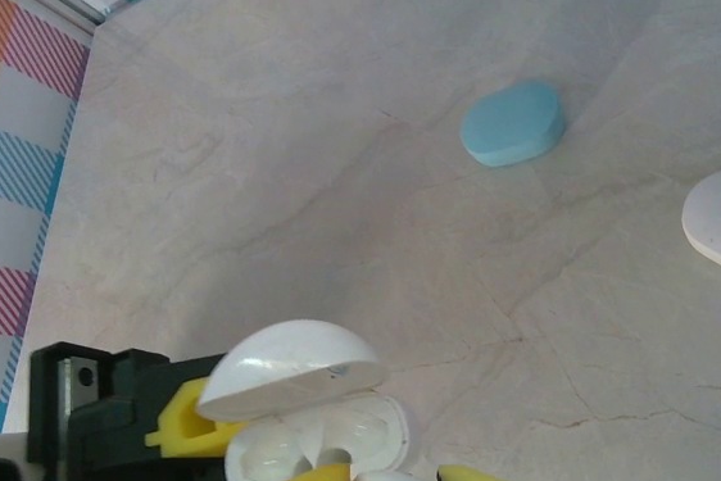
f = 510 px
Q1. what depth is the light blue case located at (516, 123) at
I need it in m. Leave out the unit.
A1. 0.29

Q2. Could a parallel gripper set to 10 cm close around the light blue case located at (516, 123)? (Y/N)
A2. Y.

